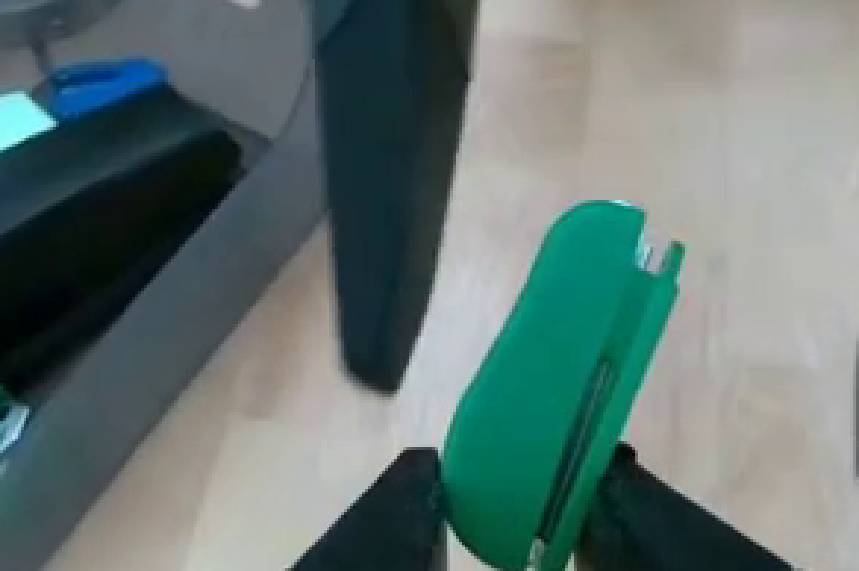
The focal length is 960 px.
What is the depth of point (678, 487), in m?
0.259
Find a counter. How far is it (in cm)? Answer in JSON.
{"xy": [760, 219], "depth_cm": 30.3}
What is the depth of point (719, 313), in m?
0.285
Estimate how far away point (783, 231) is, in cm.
30.0
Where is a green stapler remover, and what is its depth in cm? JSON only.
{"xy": [554, 389], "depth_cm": 9.4}
